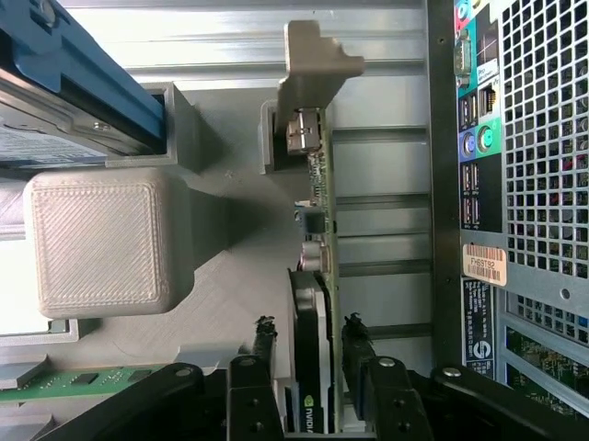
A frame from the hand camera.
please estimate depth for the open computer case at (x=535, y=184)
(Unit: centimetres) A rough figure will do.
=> 14 centimetres
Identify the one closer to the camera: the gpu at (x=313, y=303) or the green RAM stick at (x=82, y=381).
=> the gpu
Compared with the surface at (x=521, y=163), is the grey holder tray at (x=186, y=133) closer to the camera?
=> no
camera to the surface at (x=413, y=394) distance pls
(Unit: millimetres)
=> 86 millimetres
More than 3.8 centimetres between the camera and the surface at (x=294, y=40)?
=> yes
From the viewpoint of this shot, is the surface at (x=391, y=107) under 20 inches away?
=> yes
